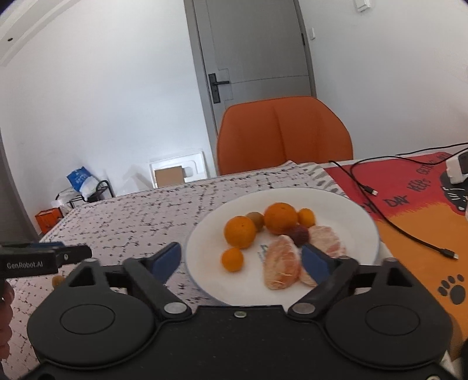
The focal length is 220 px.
Q: How much jaw opening does the small orange fruit @ <232, 259> require in centimeters?
A: Probably around 2.4 centimetres.
Q: Between the dark red fruit @ <299, 235> and the brownish kiwi-like fruit @ <255, 220>, what's closest to the camera?
A: I'd say the dark red fruit.
Q: Tell which is farther away: the white plate or the peeled citrus segments.
A: The white plate is deeper.
Q: Depth to the small orange fruit @ <232, 259>, please. Give it in centimeters.
A: Looks like 21.9 centimetres.
